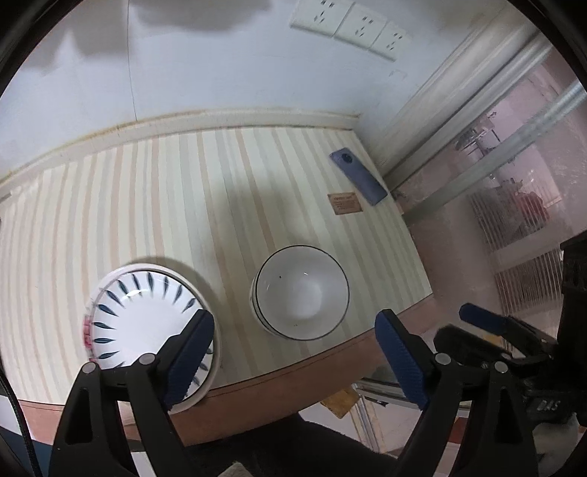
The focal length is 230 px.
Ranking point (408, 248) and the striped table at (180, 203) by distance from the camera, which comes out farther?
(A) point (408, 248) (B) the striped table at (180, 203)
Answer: (A)
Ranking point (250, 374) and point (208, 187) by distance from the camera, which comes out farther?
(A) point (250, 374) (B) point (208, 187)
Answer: (B)
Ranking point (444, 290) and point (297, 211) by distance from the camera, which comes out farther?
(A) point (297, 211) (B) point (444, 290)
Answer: (B)
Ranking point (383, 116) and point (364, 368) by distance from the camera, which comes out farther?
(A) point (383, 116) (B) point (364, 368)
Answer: (A)
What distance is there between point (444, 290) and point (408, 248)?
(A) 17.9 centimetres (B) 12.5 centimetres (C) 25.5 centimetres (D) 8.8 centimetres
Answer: (A)
